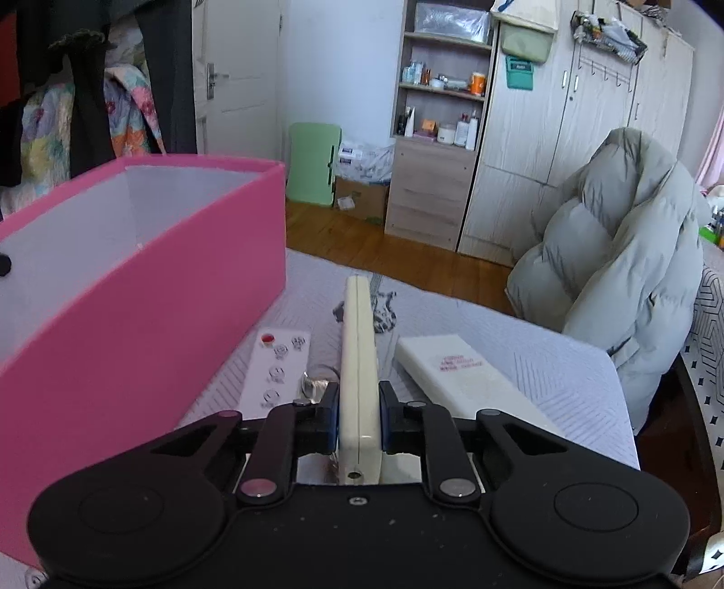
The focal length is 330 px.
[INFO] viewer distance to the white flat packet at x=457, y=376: 7.5 inches
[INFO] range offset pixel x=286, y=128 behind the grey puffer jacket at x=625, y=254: 63.0 inches
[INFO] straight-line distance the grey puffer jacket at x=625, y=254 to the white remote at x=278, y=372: 22.9 inches
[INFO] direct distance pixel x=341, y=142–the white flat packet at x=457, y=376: 85.0 inches
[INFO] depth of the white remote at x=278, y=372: 8.4 inches
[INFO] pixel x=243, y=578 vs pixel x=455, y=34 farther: pixel x=455, y=34
